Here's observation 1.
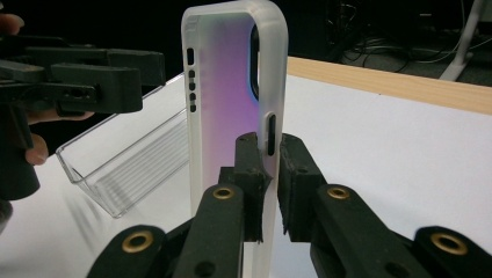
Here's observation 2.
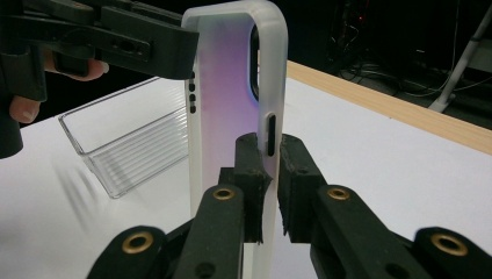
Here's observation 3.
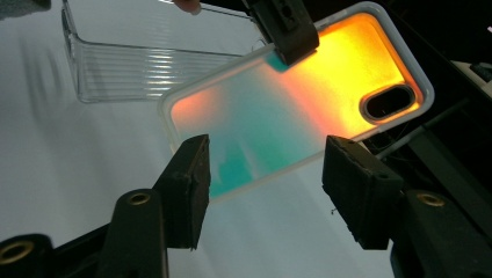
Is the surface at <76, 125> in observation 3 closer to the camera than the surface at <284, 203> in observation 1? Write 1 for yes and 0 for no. 0
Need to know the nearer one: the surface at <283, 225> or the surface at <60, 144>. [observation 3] the surface at <60, 144>
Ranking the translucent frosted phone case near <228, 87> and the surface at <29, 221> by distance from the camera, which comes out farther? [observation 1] the surface at <29, 221>
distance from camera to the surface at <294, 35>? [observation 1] about 158.6 centimetres
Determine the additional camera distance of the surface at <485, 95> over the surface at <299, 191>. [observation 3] about 53.1 centimetres
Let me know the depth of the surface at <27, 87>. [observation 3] about 23.4 centimetres
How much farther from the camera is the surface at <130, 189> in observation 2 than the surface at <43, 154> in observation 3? 9.0 centimetres
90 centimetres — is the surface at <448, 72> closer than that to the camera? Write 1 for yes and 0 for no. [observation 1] 0
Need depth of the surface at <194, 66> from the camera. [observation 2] about 12.1 centimetres
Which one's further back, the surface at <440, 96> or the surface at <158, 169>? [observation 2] the surface at <440, 96>
